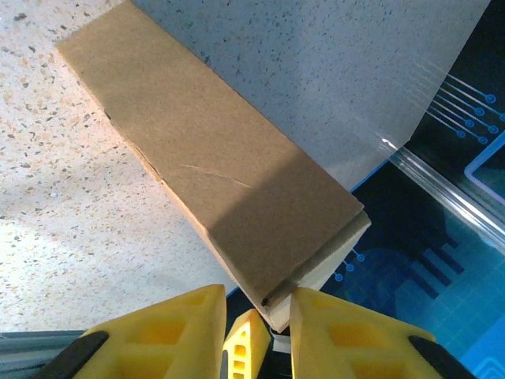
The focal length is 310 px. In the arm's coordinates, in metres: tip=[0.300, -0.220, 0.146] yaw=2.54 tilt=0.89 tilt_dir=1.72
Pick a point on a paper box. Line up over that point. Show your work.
Paper box: at (229, 173)
Where the gripper would land: (74, 68)
Gap right in the image ≈ 0.016 m
Gap up in the image ≈ 0.019 m (measured in the arm's xy plane; from this camera angle, the point appears below the landing spot)
Image right, in the arm's axes = (cos(yaw), sin(yaw)) = (cos(2.54), sin(2.54)) = (-0.824, 0.566)
Image up, in the arm's axes = (-sin(yaw), cos(yaw)) = (-0.566, -0.824)
Move = gap right × image right + gap up × image up = 0.016 × (-0.824, 0.566) + 0.019 × (-0.566, -0.824) = (-0.024, -0.007) m
Target = tip + move = (0.300, -0.220) + (-0.024, -0.007) = (0.276, -0.227) m
Distance to move = √((-0.024)² + (-0.007)²) = 0.025 m
Lined up before the move (within 0.02 m)? 0.025 ≥ 0.02, so no
